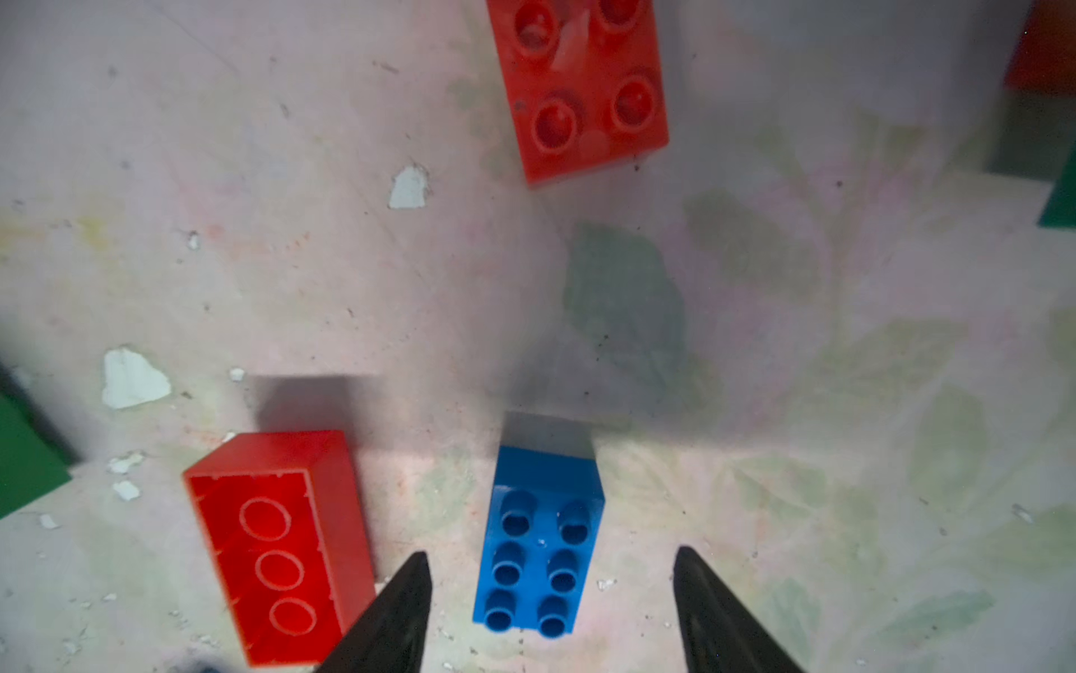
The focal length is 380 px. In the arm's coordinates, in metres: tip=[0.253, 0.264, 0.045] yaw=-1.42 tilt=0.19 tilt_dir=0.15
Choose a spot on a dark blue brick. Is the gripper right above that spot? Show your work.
Dark blue brick: pixel (538, 542)
Going straight down, the gripper lands at: (545, 526)
Gap right in the image ≈ -0.003 m
Gap up in the image ≈ -0.005 m
Image right, in the arm's axes = (cos(yaw), sin(yaw)) = (cos(-1.42), sin(-1.42)) = (0.150, -0.989)
Image up, in the arm's axes = (-sin(yaw), cos(yaw)) = (0.989, 0.150)
Move = gap right × image right + gap up × image up = -0.003 × (0.150, -0.989) + (-0.005) × (0.989, 0.150) = (-0.005, 0.002) m
Target = tip + move = (0.253, 0.264) + (-0.005, 0.002) = (0.248, 0.266) m
Length of the move = √((-0.005)² + 0.002²) = 0.005 m
Lined up (within 0.02 m)? 0.005 < 0.02, so yes
